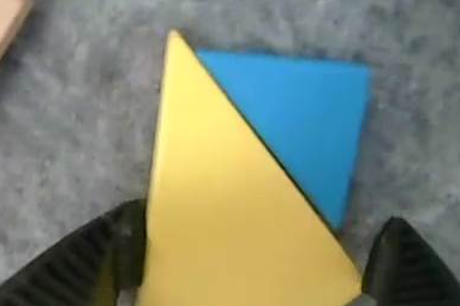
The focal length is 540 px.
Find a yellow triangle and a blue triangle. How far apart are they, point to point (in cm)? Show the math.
Yellow triangle: pixel (236, 239), depth ~ 24.2 cm
Blue triangle: pixel (303, 126), depth ~ 23.7 cm
Gap in the image plane ~ 5.8 cm
Depth gap = 24.2 - 23.7 = 0.5 cm
Straight-line distance = sqrt(gap in the image plane**2 + depth gap**2) = sqrt(5.8**2 + 0.5**2) = 5.8 cm
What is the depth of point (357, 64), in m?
0.247
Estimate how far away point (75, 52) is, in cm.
24.1
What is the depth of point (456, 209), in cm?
26.0
